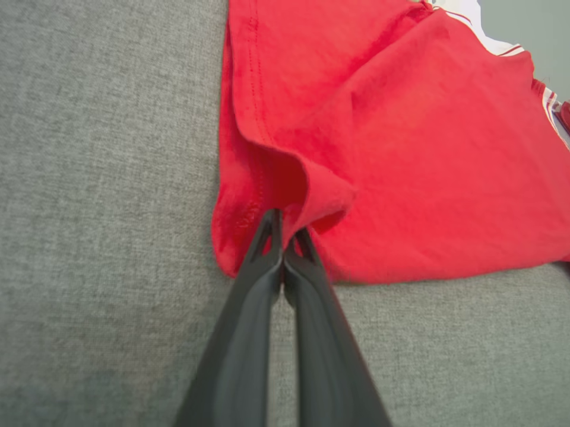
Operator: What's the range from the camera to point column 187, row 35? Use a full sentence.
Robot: Point column 187, row 35 has a depth from the camera of 0.130 metres.
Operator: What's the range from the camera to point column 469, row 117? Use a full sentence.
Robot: Point column 469, row 117 has a depth from the camera of 0.222 metres.
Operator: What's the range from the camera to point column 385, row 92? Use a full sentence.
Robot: Point column 385, row 92 has a depth from the camera of 0.181 metres.
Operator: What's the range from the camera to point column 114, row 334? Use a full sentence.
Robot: Point column 114, row 334 has a depth from the camera of 0.081 metres.
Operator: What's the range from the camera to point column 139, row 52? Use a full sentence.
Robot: Point column 139, row 52 has a depth from the camera of 0.114 metres.
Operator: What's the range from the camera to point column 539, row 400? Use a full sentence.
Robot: Point column 539, row 400 has a depth from the camera of 0.157 metres.
